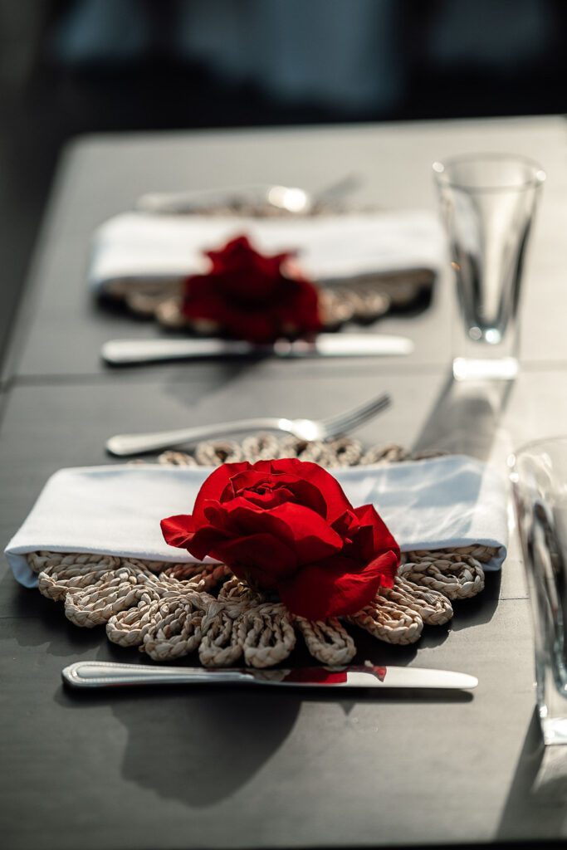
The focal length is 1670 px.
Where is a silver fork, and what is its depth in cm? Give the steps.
Pixel: (249, 424)
Edge pixels: (106, 447), (387, 406)
Apparent size = √((387 - 106)² + (447 - 406)²) = 284 px
Actual size ≈ 19.6 cm
Depth = focal length · actual size / apparent size = 1670 · 19.6 / 284 = 115.3 cm
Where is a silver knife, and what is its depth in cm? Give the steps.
Pixel: (265, 678)
Edge pixels: (65, 671), (476, 678)
Apparent size = √((476 - 65)² + (678 - 671)²) = 411 px
Actual size ≈ 22.6 cm
Depth = focal length · actual size / apparent size = 1670 · 22.6 / 411 = 91.8 cm
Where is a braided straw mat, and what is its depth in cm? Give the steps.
Pixel: (239, 608)
Edge pixels: (48, 598), (491, 557)
Apparent size = √((491 - 48)² + (598 - 557)²) = 445 px
Actual size ≈ 25.6 cm
Depth = focal length · actual size / apparent size = 1670 · 25.6 / 445 = 96.1 cm
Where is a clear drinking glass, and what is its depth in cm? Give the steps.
Pixel: (487, 254)
Edge pixels: (486, 377), (489, 153)
Apparent size = √((489 - 486)² + (377 - 153)²) = 224 px
Actual size ≈ 16.1 cm
Depth = focal length · actual size / apparent size = 1670 · 16.1 / 224 = 120.0 cm
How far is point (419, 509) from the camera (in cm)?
103.0
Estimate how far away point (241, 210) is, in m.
1.530
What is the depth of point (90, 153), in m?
1.775
